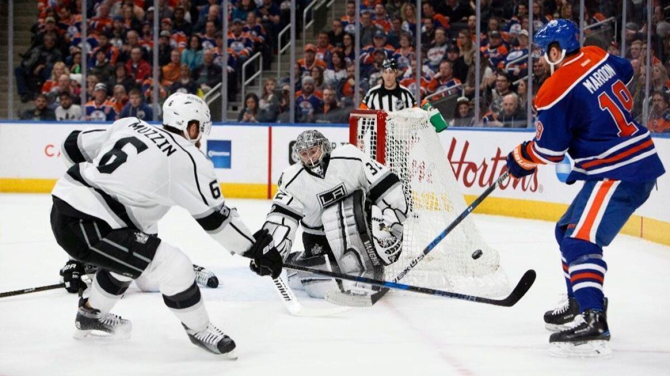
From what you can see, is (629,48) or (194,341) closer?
(194,341)

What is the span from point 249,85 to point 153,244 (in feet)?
37.2

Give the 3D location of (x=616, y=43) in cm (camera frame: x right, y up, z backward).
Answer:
(214, 110, -1394)

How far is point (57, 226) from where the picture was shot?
639 cm

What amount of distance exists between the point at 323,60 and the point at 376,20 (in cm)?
68

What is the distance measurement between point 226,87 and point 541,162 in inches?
426

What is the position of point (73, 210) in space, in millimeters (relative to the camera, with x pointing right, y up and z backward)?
(-907, -78, -6339)

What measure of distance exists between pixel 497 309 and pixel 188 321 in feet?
6.90

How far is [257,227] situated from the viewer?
534 inches

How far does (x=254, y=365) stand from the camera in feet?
21.1

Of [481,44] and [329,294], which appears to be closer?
[329,294]

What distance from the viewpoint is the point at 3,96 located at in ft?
58.4

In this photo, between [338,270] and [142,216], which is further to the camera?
[338,270]

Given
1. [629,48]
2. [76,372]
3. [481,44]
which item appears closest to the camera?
[76,372]

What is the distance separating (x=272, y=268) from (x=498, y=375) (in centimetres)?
88

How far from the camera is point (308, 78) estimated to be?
1742 centimetres

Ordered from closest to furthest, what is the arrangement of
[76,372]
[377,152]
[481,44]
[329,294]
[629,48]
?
[76,372], [329,294], [377,152], [629,48], [481,44]

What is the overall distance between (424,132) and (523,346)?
294 centimetres

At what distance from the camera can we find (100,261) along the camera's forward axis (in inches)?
249

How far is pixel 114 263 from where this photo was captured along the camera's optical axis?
6309 millimetres

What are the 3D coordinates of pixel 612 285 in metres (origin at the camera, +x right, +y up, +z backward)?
(1.41, -0.50, -9.33)

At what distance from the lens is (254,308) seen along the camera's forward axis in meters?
8.23

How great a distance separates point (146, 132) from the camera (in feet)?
20.7
